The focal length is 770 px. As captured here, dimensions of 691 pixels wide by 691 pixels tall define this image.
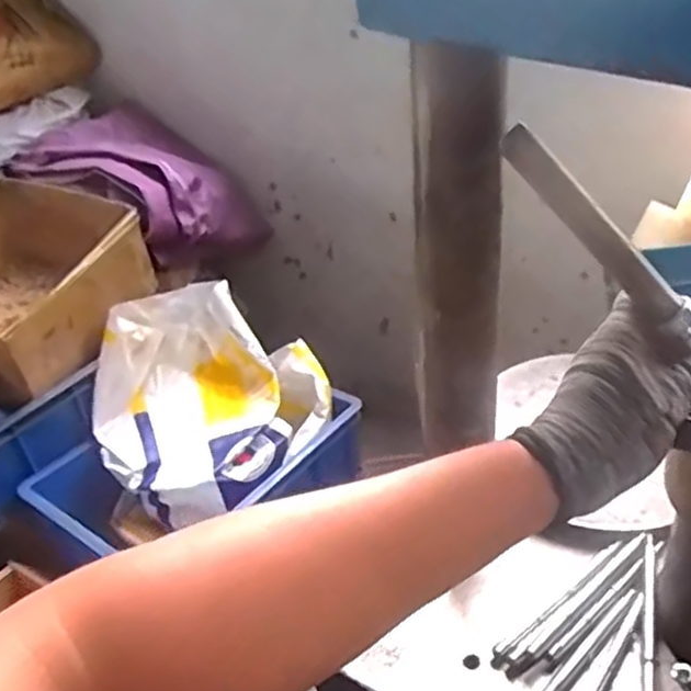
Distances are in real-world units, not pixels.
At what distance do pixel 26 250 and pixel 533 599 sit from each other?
0.958 metres

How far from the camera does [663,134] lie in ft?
3.267

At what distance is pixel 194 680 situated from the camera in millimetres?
348

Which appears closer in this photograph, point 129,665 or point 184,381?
point 129,665

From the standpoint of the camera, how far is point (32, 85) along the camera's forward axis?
4.845 ft

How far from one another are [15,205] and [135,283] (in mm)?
245

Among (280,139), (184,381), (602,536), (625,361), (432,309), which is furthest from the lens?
(280,139)

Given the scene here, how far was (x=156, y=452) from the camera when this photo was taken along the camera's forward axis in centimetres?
109.5

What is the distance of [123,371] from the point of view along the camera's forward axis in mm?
1119

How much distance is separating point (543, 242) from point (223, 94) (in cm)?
68.1

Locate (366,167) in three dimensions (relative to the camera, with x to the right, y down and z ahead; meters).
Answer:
(0.041, -0.319, 1.378)

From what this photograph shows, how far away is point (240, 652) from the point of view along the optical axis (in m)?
0.358

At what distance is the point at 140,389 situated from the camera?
3.769ft

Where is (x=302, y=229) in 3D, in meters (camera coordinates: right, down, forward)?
(-0.081, -0.224, 1.499)

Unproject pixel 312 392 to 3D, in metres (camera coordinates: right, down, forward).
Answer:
(-0.046, 0.067, 1.121)

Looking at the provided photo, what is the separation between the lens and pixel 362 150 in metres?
1.364

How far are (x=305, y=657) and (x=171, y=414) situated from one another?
802mm

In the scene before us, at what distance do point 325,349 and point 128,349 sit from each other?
1.792 ft

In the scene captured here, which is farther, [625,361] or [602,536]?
[602,536]

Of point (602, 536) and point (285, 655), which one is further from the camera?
point (602, 536)

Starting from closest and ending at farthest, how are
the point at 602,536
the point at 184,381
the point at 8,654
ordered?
the point at 8,654, the point at 602,536, the point at 184,381

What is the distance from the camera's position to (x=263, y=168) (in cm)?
145.5

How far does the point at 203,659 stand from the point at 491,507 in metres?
0.158
